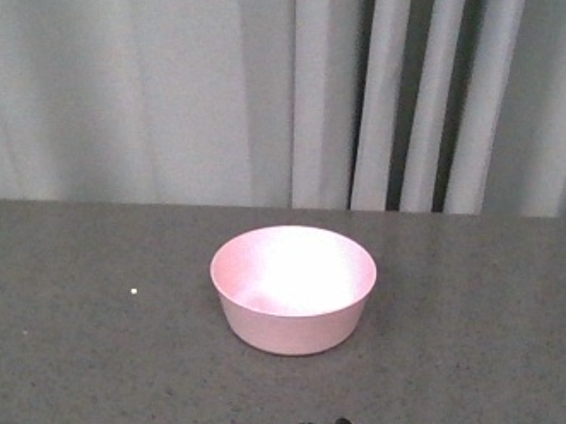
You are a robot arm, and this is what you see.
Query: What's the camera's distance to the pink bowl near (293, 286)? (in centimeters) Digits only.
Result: 54.2
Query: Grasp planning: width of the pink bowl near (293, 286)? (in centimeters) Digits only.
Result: 11.1
